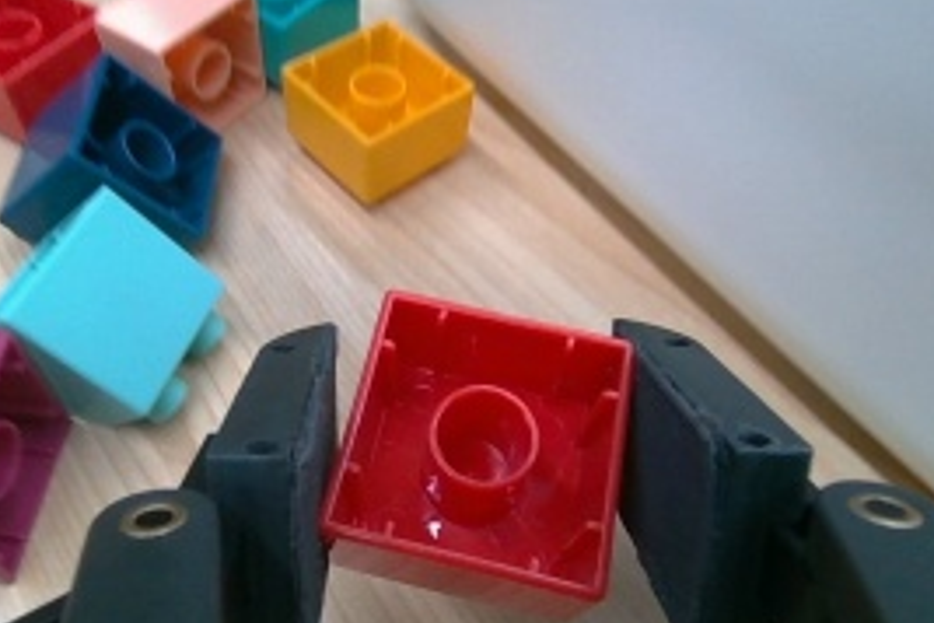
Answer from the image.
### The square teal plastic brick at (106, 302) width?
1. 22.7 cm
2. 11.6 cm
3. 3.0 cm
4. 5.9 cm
3

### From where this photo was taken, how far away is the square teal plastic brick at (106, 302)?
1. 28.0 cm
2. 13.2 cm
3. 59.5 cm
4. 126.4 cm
2

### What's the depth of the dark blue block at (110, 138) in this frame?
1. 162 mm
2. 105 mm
1

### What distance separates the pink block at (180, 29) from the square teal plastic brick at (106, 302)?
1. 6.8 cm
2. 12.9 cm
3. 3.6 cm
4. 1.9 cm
1

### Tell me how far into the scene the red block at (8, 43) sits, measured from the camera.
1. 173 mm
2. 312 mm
1

